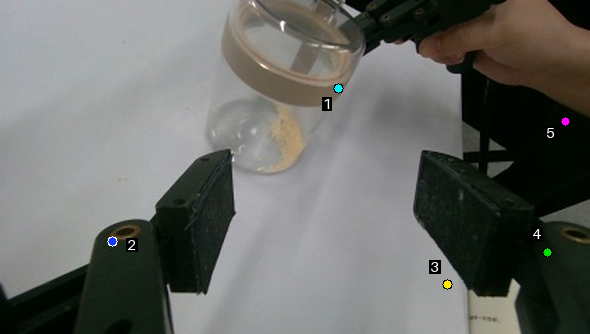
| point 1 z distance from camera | 0.172 metres |
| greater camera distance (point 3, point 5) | point 5 |
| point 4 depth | 0.062 metres |
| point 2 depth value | 0.065 metres |
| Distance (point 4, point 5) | 0.424 metres |
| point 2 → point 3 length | 0.241 metres |
